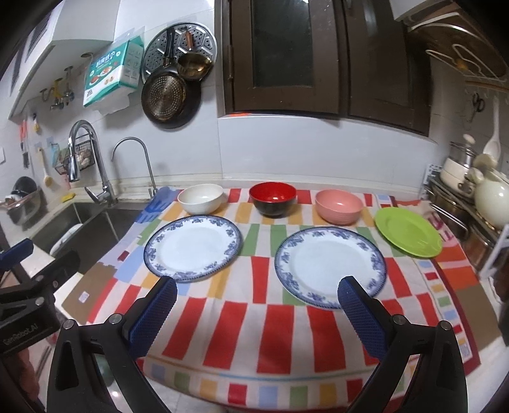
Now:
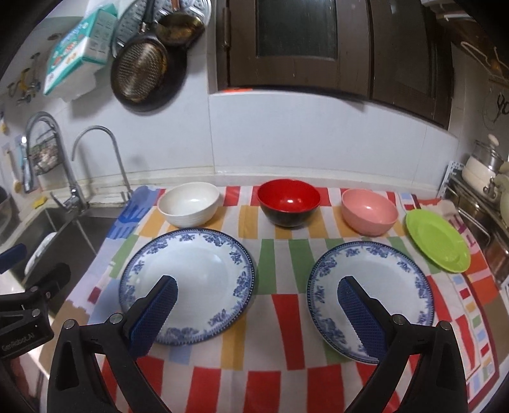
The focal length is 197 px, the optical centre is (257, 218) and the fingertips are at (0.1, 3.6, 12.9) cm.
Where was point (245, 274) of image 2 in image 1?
[234, 242]
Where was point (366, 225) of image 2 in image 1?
[333, 214]
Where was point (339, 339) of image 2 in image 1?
[293, 285]
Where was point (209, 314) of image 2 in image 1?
[205, 264]
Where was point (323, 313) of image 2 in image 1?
[284, 269]
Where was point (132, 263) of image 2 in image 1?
[155, 235]
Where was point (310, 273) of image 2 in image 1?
[280, 244]
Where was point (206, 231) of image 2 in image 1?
[212, 217]
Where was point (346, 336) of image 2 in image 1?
[300, 285]
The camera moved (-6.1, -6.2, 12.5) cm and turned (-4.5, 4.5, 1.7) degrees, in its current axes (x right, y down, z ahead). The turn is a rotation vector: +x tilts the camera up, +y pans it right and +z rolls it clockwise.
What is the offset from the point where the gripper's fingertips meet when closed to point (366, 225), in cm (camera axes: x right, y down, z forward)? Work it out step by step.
Match in image 1: (333, 214)
Lens distortion: too large to triangulate
Depth by eye ≈ 31.4 cm
Right of the camera ≈ 19.7 cm
Down from the camera ≈ 1.2 cm
Offset = (right, down, depth) − fingertips = (19.7, 1.2, 31.4) − (0.1, 3.6, 12.9) = (19.6, -2.4, 18.5) cm
Between the fingers? no
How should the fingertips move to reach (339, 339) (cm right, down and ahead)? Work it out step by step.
Match in image 1: (293, 285)
Lens distortion: too large to triangulate
Depth by eye ≈ 18.9 cm
Right of the camera ≈ 9.9 cm
Down from the camera ≈ 14.5 cm
Offset = (right, down, depth) − fingertips = (9.9, 14.5, 18.9) − (0.1, 3.6, 12.9) = (9.8, 10.9, 6.0) cm
Between the fingers? no
